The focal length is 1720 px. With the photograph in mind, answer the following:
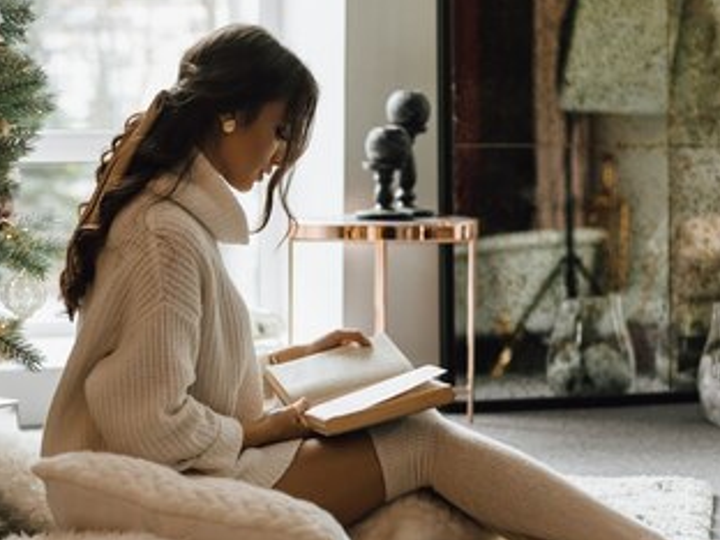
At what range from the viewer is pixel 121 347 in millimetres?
2276

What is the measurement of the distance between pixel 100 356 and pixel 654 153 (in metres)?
2.26

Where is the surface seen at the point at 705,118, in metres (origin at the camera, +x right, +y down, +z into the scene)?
(0.85, -0.37, 4.33)

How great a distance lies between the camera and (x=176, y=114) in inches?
95.0

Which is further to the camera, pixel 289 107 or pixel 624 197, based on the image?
pixel 624 197

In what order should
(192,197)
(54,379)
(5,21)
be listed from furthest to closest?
(54,379)
(5,21)
(192,197)

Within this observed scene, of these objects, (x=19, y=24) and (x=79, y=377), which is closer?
(x=79, y=377)

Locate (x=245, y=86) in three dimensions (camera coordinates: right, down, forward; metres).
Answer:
(-0.16, -0.26, 2.39)

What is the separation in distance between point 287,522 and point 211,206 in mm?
497

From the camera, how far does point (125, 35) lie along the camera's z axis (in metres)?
4.41

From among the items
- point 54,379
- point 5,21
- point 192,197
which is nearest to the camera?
point 192,197

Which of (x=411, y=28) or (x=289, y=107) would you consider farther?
(x=411, y=28)

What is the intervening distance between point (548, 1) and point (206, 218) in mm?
2036

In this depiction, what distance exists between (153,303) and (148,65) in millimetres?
2267

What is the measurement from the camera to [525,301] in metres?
4.22

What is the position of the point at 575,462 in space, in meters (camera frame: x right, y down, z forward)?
(0.44, 0.40, 3.55)

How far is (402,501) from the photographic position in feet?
8.18

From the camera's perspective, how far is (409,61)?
423 cm

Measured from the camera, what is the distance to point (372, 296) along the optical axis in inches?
167

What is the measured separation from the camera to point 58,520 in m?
2.18

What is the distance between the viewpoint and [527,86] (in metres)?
4.19

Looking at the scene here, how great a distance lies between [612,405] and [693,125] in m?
0.72

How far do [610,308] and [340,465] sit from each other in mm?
1922
